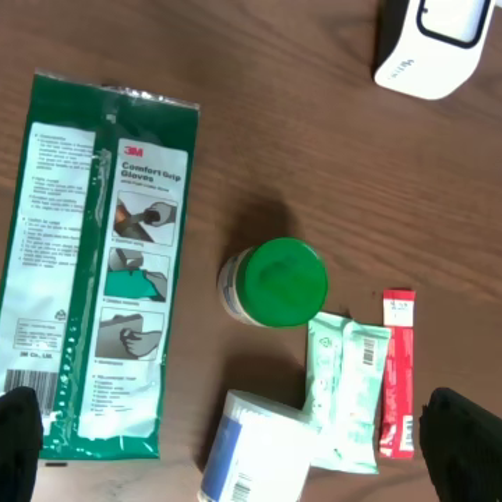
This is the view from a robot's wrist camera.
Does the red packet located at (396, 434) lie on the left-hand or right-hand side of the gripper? right
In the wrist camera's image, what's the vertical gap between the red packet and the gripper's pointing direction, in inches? down 10.4 inches
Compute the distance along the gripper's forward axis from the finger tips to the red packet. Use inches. approximately 9.1 inches
